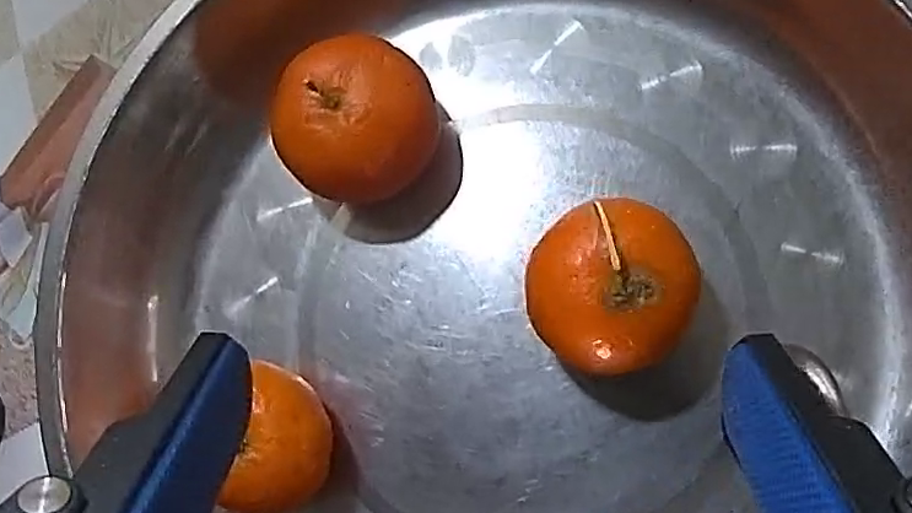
Prompt: please estimate depth for the orange located at (610, 280)
[cm]
Response: around 14.4 centimetres

Prompt: Give your best guess for how wide the orange located at (610, 280) is. [cm]
Response: around 3.6 centimetres

